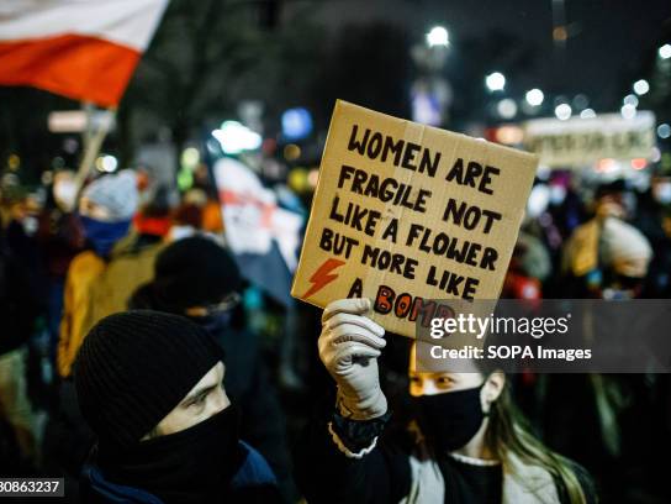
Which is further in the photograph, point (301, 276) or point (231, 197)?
point (231, 197)

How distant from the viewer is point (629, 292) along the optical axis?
5.21m

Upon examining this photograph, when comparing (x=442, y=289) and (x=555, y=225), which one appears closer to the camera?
(x=442, y=289)

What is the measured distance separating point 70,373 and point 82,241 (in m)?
2.49

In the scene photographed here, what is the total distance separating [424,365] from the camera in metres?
2.47

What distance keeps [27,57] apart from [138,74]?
72.0ft

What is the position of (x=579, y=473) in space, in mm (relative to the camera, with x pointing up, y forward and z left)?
(-840, 2542, -925)

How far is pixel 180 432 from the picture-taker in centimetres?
198

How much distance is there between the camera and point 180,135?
25.1 m

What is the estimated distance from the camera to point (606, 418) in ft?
15.9

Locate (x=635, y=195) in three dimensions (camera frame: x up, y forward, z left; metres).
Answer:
(0.94, 11.16, -5.01)

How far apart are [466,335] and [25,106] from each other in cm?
3174

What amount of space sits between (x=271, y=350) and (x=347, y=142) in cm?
702

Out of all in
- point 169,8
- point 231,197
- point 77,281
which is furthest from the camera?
point 169,8

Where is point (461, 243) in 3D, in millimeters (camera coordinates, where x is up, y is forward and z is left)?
(24, 1980, -373)

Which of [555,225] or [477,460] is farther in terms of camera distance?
[555,225]

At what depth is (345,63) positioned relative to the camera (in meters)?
46.2

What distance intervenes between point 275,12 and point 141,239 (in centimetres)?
759

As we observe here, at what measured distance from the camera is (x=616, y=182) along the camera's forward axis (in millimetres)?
7107

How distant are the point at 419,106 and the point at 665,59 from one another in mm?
21274

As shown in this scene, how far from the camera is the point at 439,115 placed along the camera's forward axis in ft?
112

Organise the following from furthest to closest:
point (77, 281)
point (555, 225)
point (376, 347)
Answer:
point (555, 225) > point (77, 281) > point (376, 347)

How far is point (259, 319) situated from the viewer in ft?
29.7
